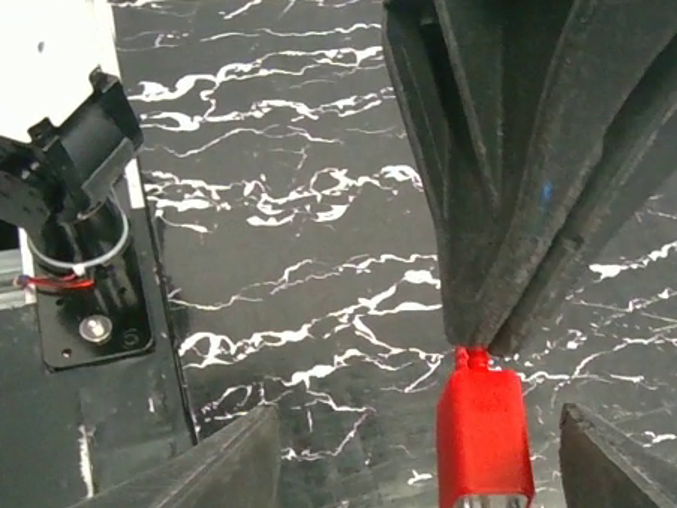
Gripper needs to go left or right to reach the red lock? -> right
